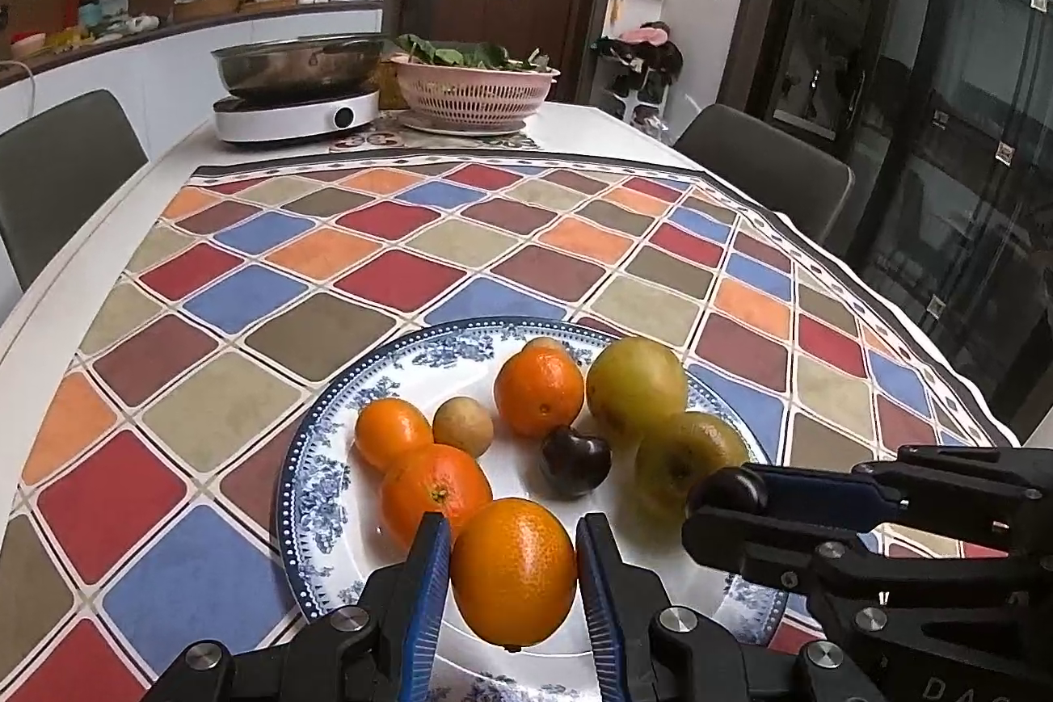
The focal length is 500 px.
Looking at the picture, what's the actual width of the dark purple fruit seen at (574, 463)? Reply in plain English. The width across the dark purple fruit seen at (574, 463) works out to 2.9 centimeters.
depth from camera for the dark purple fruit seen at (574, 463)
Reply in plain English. The dark purple fruit seen at (574, 463) has a depth from the camera of 19.7 centimeters.
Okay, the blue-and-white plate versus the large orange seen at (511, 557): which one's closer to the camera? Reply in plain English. Between the blue-and-white plate and the large orange seen at (511, 557), the one more in the foreground is the large orange.
